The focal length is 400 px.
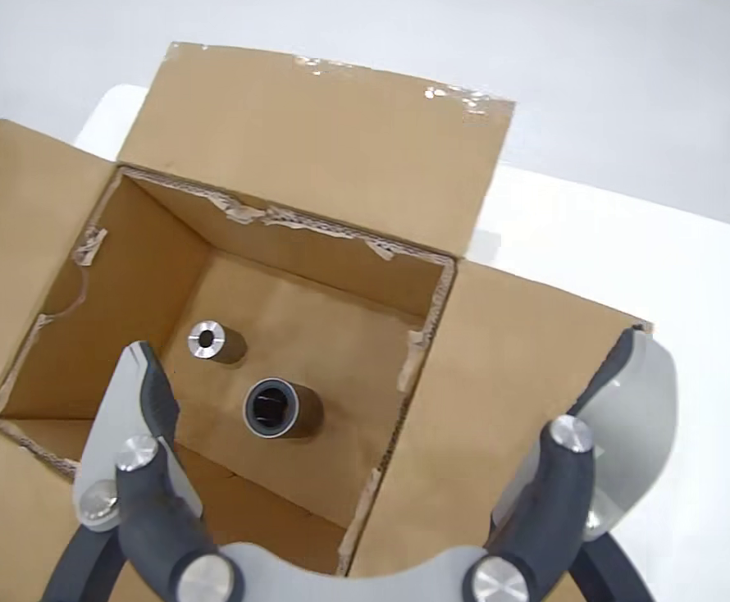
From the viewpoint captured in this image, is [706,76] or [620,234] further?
[706,76]

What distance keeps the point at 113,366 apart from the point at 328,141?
305mm

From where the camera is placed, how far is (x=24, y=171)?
1.054 feet

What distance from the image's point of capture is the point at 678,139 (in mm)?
1092

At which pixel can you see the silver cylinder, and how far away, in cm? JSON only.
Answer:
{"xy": [213, 343], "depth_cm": 38.1}

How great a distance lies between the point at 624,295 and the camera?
37.6 cm

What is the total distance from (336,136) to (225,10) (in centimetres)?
172.8

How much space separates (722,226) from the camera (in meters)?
0.376

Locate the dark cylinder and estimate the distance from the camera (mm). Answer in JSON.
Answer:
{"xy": [279, 410], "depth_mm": 356}

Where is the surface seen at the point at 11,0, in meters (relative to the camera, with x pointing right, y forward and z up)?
(-1.802, 1.870, 1.536)

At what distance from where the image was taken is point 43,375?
320 mm

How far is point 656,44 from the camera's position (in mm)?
1204

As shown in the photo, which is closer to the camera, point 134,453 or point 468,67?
point 134,453

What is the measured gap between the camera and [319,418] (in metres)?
0.384

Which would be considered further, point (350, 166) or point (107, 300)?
point (107, 300)

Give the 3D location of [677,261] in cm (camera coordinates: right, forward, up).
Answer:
(31.3, 37.6, 4.1)

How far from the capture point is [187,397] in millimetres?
423

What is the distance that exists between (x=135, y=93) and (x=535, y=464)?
720 millimetres

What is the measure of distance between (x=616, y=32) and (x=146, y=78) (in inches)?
66.72
